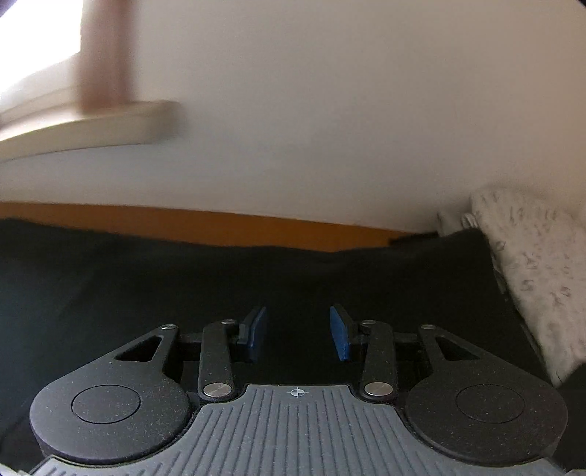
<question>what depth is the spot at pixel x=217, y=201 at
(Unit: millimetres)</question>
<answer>233 millimeters</answer>
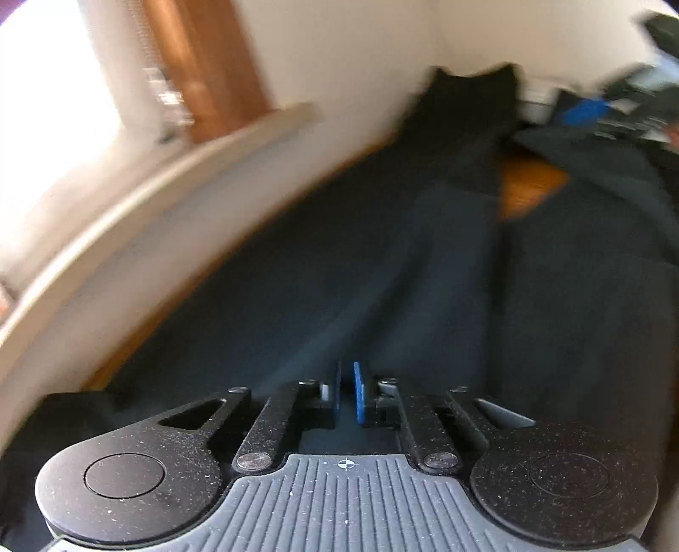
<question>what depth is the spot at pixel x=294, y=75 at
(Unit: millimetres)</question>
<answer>322 millimeters</answer>
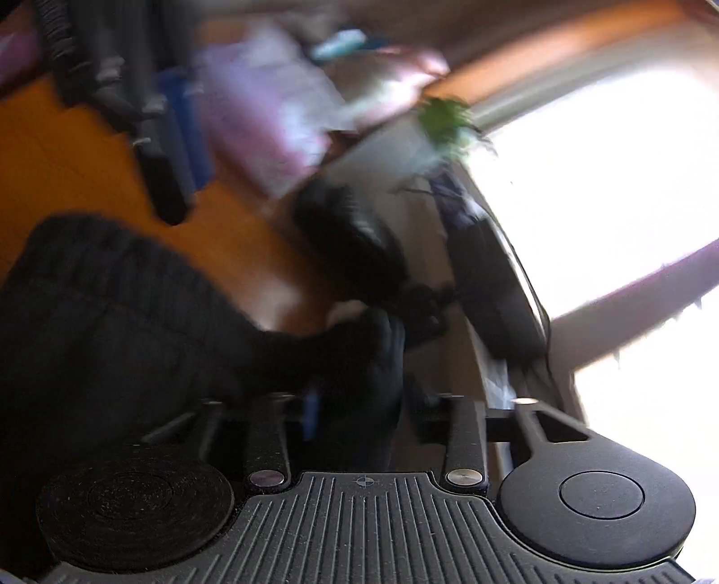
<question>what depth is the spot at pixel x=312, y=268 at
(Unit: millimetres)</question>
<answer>303 millimeters</answer>
